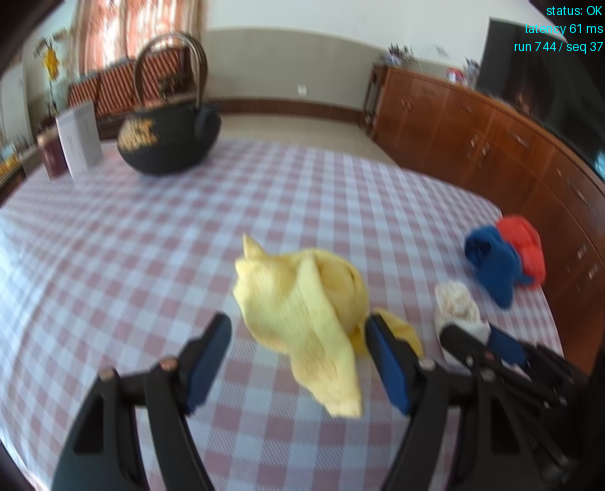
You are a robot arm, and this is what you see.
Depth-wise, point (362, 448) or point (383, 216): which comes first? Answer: point (362, 448)
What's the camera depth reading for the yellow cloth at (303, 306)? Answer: 9.9 cm
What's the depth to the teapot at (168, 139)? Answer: 20.2 cm
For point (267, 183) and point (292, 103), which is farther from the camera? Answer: point (292, 103)
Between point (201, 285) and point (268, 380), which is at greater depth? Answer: point (201, 285)
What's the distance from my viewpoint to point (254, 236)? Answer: 19.3 cm
